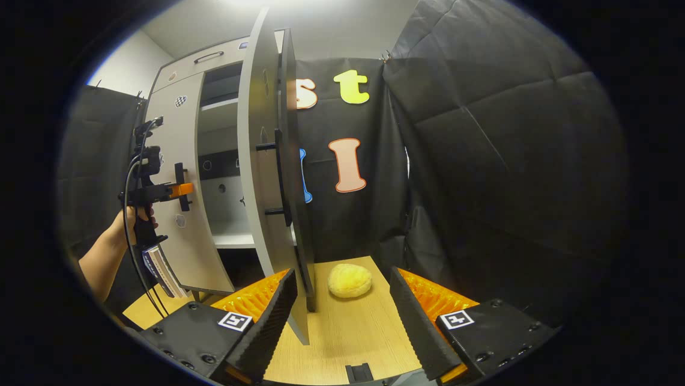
Query: Which lies at the greater depth: the spot at (452, 195) or the spot at (203, 261)?
[A] the spot at (203, 261)
[B] the spot at (452, 195)
Result: B
Query: which of the spot at (452, 282) and the spot at (321, 163) does the camera see from farther away
[A] the spot at (452, 282)
[B] the spot at (321, 163)
Result: B
Query: Depth estimate for the spot at (310, 132), please.
[A] 102.2 cm
[B] 48.6 cm
[C] 214.8 cm
Result: A
Query: Which of the spot at (443, 273) or the spot at (416, 187) is the shorter distance from the camera?
[A] the spot at (443, 273)
[B] the spot at (416, 187)
Result: A
